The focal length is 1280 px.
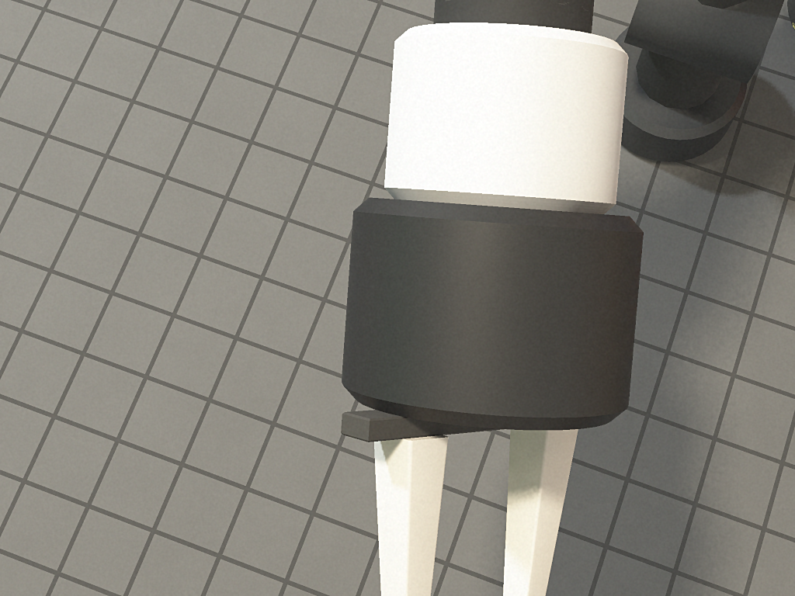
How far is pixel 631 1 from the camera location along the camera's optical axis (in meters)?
0.707

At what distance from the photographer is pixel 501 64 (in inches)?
12.45

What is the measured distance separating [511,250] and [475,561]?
33.0 centimetres

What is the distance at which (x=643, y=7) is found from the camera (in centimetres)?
57.5

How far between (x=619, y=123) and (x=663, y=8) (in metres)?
0.258

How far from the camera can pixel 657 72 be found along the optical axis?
2.054 feet

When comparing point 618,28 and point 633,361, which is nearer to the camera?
point 633,361

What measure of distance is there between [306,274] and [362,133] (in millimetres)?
85

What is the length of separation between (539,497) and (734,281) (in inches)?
12.84

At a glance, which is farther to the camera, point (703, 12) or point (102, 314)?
point (102, 314)

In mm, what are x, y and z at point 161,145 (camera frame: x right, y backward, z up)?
(-126, -679, 81)

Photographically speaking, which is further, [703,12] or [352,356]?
[703,12]

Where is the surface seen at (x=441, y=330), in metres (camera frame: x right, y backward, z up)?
(0.011, -0.316, -0.008)

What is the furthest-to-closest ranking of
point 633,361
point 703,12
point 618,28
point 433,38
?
point 618,28 > point 633,361 > point 703,12 > point 433,38

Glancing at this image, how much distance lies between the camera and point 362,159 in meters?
0.677

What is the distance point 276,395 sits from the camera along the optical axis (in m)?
0.636

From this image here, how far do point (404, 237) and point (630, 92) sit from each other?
36.1 cm

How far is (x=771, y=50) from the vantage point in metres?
0.698

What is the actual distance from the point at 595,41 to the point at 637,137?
1.126ft

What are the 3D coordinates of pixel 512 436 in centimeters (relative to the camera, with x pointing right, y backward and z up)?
(3.4, -37.2, -4.0)

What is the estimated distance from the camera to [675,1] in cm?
56.9

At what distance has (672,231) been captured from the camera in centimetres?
66.4

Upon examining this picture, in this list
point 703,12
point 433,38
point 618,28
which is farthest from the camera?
point 618,28
